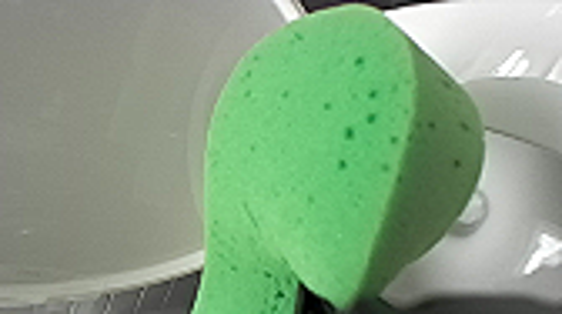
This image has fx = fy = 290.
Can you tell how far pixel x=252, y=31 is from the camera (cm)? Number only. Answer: 28.6
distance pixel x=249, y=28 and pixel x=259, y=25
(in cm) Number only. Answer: 1.0
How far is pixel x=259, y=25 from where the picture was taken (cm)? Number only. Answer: 28.6
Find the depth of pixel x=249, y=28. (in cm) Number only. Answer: 28.5
